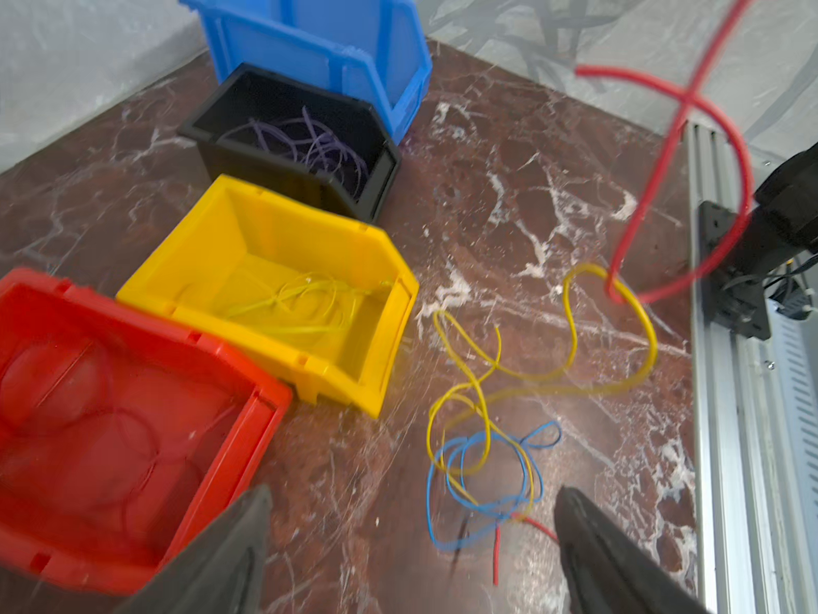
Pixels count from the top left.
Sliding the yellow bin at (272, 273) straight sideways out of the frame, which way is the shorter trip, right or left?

left

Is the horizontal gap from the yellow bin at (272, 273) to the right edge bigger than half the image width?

yes

